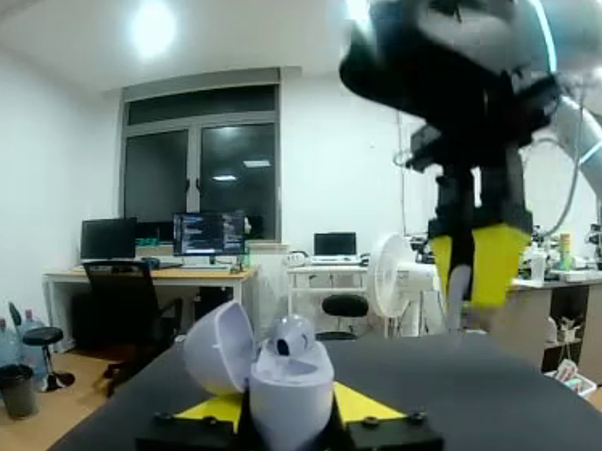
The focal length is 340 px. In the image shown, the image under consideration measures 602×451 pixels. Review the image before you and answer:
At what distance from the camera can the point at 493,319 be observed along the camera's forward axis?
134.6 cm

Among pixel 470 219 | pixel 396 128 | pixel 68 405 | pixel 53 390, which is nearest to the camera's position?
pixel 470 219

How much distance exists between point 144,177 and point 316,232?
1.84 metres

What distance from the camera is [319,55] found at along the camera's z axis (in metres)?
2.71

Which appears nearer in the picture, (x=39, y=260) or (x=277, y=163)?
(x=39, y=260)

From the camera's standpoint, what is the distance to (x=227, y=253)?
8.281ft

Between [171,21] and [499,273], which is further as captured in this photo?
[171,21]

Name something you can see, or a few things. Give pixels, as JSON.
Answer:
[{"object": "earbud case", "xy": [288, 384]}]

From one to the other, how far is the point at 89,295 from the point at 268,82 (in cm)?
253.6

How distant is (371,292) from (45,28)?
272.4cm

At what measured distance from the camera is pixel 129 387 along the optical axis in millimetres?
426

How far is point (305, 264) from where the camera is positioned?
2.42 m

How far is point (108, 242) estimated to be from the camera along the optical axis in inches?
100.18

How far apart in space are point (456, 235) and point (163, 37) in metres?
2.77

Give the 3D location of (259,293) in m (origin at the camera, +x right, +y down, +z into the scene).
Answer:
(-0.342, 0.569, 2.775)

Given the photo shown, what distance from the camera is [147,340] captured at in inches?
66.69

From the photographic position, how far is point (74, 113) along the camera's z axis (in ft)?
8.27

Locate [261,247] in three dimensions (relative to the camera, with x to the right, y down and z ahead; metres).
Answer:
(-0.330, 0.181, 2.825)
